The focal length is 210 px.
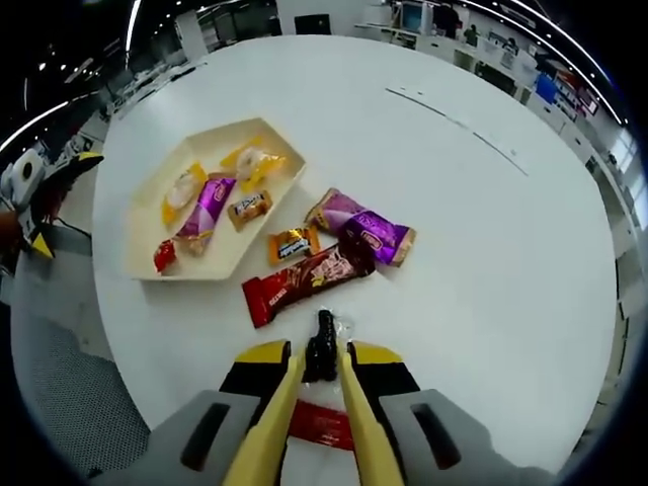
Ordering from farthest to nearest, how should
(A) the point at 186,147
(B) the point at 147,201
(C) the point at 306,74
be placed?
(C) the point at 306,74 → (A) the point at 186,147 → (B) the point at 147,201

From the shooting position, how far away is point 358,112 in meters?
0.26

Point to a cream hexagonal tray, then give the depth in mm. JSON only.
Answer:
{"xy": [142, 238], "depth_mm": 175}

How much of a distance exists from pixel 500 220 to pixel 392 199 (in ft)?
0.44

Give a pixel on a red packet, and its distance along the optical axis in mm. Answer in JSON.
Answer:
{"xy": [322, 425], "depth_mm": 102}

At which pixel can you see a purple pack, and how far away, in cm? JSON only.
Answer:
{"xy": [206, 203], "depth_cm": 17.4}

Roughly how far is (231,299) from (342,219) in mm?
109

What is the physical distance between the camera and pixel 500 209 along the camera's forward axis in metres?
0.18

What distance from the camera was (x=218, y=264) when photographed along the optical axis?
0.545 feet

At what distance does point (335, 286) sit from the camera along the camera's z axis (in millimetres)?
152

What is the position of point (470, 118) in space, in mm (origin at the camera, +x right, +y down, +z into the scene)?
(274, -236, 265)

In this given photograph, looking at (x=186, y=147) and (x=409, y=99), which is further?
(x=409, y=99)

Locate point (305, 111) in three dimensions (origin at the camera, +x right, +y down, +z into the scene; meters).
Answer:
(-0.022, -0.203, 0.272)

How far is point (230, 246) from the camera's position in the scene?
17.3cm

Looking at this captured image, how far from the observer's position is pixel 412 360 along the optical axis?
12.9cm

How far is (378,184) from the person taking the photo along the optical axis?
0.652 ft

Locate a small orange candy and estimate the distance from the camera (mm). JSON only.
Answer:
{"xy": [292, 244], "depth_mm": 165}

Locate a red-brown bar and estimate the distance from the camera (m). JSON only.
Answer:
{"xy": [304, 279], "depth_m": 0.149}

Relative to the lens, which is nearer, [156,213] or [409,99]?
[156,213]

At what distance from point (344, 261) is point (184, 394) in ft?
0.58

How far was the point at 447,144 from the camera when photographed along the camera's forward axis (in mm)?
228

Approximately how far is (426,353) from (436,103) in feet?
1.31
